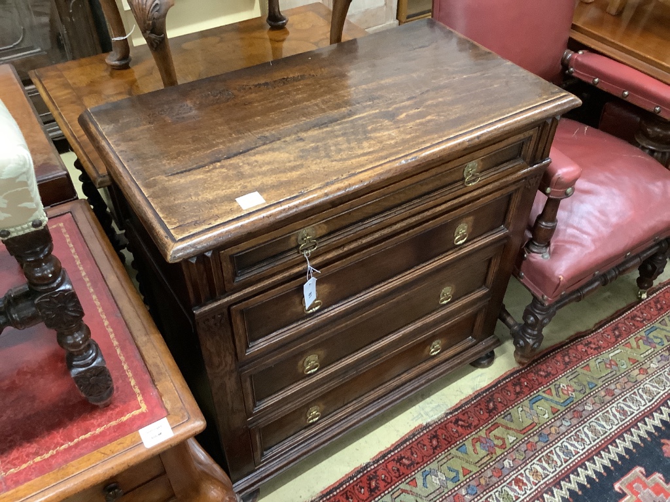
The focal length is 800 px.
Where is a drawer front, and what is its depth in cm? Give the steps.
Position in the image: (375, 210)
Endpoints: (226, 272), (534, 135)
Size in the image = √((534 − 226)² + (272 − 135)²) = 337 px
True size ≈ 63.9 cm
Depth = focal length × true size ÷ size in the image = 800 × 63.9 ÷ 337 = 151.7 cm
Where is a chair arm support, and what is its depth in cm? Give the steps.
Position in the image: (555, 195)
Endpoints: (537, 253), (565, 155)
Size in the image = √((565 − 537)² + (253 − 155)²) = 102 px
True size ≈ 23.2 cm
Depth = focal length × true size ÷ size in the image = 800 × 23.2 ÷ 102 = 182.0 cm
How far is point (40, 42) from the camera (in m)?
2.81
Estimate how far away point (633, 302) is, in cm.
242.8
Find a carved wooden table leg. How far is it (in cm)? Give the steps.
Position in the image: (101, 211)
Endpoints: (76, 160), (123, 261)
Size in the image = √((123 − 76)² + (261 − 160)²) = 111 px
True size ≈ 29.9 cm
Depth = focal length × true size ÷ size in the image = 800 × 29.9 ÷ 111 = 215.5 cm
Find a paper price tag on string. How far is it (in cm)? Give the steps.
Position in the image: (309, 283)
Endpoints: (308, 308), (309, 253)
Size in the image = √((309 − 308)² + (308 − 253)²) = 55 px
True size ≈ 10.5 cm
Depth = focal length × true size ÷ size in the image = 800 × 10.5 ÷ 55 = 152.7 cm
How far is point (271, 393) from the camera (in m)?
1.71
